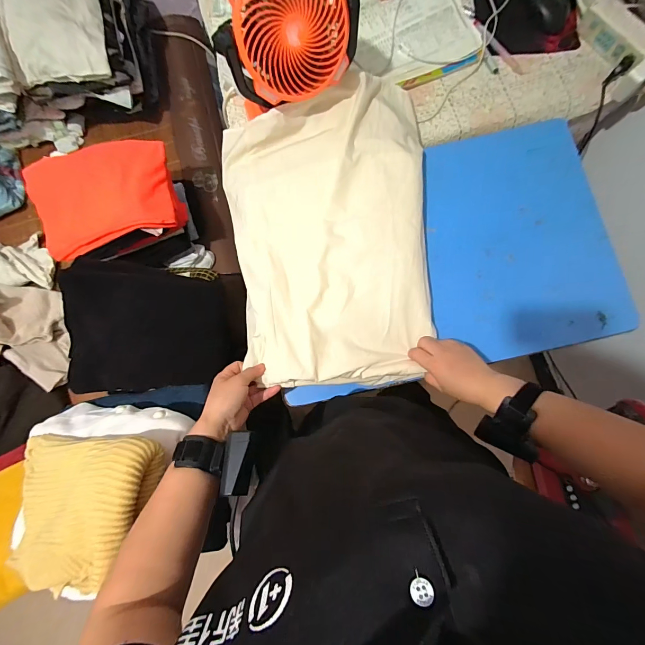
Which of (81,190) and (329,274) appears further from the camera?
(81,190)

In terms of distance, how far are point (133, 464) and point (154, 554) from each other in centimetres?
10.6

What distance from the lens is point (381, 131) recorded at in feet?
1.751

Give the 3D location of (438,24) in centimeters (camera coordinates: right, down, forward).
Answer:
(22.9, -58.8, 61.9)

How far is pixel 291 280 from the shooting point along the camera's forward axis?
20.01 inches

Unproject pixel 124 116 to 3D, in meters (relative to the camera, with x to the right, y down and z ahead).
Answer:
(-0.601, -0.623, 0.951)

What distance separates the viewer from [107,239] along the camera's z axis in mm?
658

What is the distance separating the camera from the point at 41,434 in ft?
1.709

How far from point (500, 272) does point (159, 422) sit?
59.7 cm

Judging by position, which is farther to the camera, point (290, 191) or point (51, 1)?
point (51, 1)

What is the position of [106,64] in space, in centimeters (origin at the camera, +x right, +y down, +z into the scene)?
(-53.4, -63.6, 77.5)

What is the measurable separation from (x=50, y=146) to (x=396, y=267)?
1240mm

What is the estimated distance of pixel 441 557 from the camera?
15.2 cm

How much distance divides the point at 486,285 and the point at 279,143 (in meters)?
0.439

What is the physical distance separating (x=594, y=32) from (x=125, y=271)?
96.9cm

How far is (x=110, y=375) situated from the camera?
54.8 cm

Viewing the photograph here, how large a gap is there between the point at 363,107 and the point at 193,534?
64.9 cm

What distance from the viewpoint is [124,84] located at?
0.829 meters

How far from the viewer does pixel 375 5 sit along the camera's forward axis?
616 millimetres

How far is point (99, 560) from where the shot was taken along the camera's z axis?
1.080 ft

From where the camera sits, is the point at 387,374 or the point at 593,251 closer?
the point at 387,374

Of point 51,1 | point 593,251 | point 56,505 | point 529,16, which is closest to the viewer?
point 56,505

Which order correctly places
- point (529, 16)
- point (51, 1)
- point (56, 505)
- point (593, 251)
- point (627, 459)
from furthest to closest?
point (51, 1) → point (529, 16) → point (593, 251) → point (56, 505) → point (627, 459)
